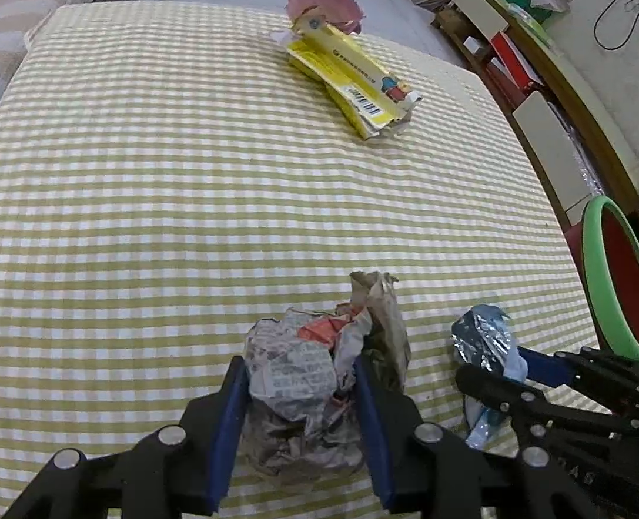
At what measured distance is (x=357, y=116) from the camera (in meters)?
0.259

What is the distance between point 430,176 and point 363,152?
0.204ft

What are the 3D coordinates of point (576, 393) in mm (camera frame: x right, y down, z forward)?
(234, 117, 248)

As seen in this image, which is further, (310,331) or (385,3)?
(385,3)

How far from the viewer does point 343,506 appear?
0.503 ft

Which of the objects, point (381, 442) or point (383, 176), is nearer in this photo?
point (381, 442)

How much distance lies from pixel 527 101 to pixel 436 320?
4.607 feet

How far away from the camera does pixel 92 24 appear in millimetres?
237

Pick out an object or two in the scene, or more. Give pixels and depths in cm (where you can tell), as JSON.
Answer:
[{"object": "crumpled newspaper wad", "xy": [305, 388], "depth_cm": 10.3}, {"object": "yellow packet", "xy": [352, 83], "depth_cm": 26.6}, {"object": "green-rimmed red bin", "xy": [622, 288]}, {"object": "pink wrapper", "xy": [323, 0], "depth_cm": 21.2}]

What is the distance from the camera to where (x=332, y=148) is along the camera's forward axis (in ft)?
0.835

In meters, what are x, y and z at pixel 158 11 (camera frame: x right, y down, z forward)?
(-0.156, -0.250, 0.271)

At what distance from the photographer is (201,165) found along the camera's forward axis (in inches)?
8.30

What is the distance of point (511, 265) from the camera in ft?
0.912

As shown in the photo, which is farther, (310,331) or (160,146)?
(160,146)

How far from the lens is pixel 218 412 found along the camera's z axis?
3.29 inches

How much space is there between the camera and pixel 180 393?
5.98 inches

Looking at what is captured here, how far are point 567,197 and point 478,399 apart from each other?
4.135 feet

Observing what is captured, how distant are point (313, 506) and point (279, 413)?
0.090m
